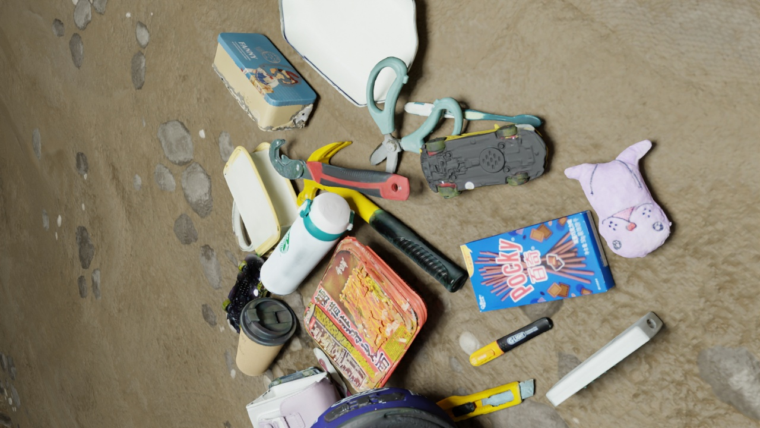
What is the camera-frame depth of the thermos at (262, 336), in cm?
92.0
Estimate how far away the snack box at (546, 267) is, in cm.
61.3
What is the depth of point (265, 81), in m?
0.791
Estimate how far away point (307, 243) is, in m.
0.757
